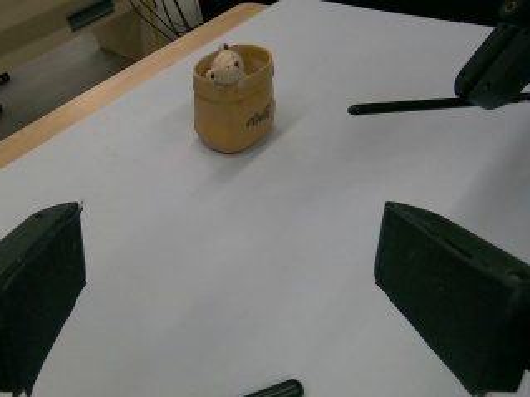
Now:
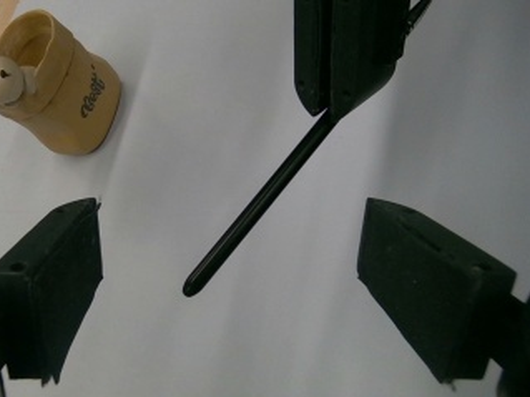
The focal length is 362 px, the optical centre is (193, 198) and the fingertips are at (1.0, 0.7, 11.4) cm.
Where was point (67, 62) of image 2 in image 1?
[264, 86]
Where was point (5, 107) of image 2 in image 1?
[212, 84]
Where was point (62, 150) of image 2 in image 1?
[210, 138]
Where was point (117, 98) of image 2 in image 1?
[265, 132]
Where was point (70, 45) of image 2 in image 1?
[270, 79]
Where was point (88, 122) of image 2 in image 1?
[243, 132]
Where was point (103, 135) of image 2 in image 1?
[243, 148]
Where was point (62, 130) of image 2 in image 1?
[224, 125]
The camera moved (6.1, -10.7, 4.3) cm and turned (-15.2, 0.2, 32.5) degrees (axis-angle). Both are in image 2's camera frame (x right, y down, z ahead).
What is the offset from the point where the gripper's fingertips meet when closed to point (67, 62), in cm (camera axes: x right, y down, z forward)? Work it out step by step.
Same point in image 1: (264, 86)
Lens distortion: small
Corrected for the turn = (264, 86) rotated by (15.2, -0.2, -32.5) degrees = (162, -51)
Parallax in y = -51 - 62 = -113 px
Pixels from centre = -51 - 198 = -249 px
Depth = (focal length * move down - pixels from centre * move ahead) / parallax = (362 * (-10.7) - (-249) * 4.3) / (-113) = (-3873.4 - (-1070.7)) / (-113) = -2802.7 / (-113) = 24.8 cm
Right of the camera = (x - centre x) * depth / focal length = (67 - 193) * 24.8 / 362 = -8.6 cm
Down from the camera = (y - centre y) * depth / focal length = (62 - 198) * 24.8 / 362 = -9.3 cm
Offset = (right, down, depth) - fingertips = (-8.6, -9.3, 24.8) - (1.0, 0.7, 11.4) = (-9.6, -10.0, 13.4) cm
Between the fingers? no
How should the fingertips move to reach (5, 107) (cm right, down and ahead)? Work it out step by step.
Same point in image 1: (212, 84)
Lens distortion: small
Corrected for the turn = (212, 84) rotated by (15.2, -0.2, -32.5) degrees = (112, -19)
Parallax in y = -19 - 107 = -126 px
Pixels from centre = -19 - 198 = -217 px
Depth = (focal length * move down - pixels from centre * move ahead) / parallax = (362 * (-10.7) - (-217) * 4.3) / (-126) = (-3873.4 - (-933.1)) / (-126) = -2940.3 / (-126) = 23.3 cm
Right of the camera ≈ -12.2 cm
Down from the camera ≈ -6.0 cm
Offset = (right, down, depth) - fingertips = (-12.2, -6.0, 23.3) - (1.0, 0.7, 11.4) = (-13.2, -6.7, 11.9) cm
Between the fingers? no
